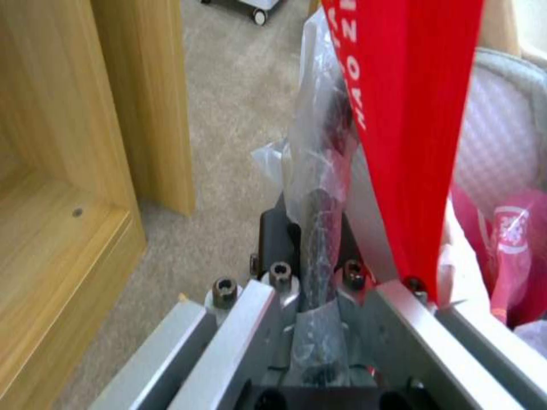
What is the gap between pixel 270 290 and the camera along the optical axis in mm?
88

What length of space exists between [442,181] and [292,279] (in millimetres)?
57

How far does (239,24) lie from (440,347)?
1111 millimetres

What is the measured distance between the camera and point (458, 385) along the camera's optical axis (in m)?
0.06

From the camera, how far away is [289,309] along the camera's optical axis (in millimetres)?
96

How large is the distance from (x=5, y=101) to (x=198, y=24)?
2.328ft

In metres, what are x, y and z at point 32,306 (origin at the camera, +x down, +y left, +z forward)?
(0.090, 0.297, 0.337)

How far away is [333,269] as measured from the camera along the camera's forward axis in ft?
0.34

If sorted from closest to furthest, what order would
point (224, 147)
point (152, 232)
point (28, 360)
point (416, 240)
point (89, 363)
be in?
point (416, 240) < point (28, 360) < point (89, 363) < point (152, 232) < point (224, 147)

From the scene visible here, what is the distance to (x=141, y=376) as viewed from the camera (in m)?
0.07

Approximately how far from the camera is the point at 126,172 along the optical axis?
1.393 feet

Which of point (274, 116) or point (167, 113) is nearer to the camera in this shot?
point (167, 113)

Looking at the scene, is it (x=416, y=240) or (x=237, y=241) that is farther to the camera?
(x=237, y=241)

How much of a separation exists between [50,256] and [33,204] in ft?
0.29

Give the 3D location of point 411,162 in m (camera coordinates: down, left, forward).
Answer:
(-0.008, -0.032, 0.064)

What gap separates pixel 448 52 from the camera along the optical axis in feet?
0.17

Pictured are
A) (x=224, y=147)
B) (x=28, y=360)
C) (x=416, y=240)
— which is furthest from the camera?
(x=224, y=147)

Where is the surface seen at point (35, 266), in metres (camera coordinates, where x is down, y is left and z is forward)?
(0.058, 0.316, 0.364)

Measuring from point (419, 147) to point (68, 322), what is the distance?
0.44 metres

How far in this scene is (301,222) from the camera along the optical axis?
11.2 cm

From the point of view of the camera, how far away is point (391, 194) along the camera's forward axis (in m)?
0.07

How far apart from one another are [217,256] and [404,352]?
0.47m

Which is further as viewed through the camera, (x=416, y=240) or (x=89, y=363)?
(x=89, y=363)
